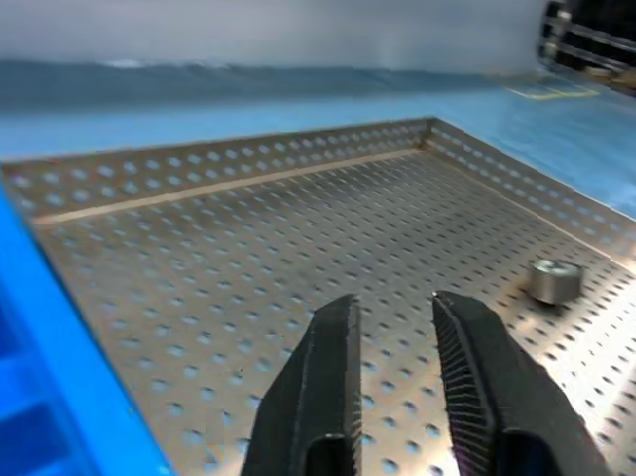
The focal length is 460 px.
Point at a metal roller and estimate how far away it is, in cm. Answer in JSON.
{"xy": [556, 279], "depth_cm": 30.5}
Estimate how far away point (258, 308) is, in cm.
25.1
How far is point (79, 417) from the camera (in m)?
0.124
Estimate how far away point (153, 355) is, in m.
0.210
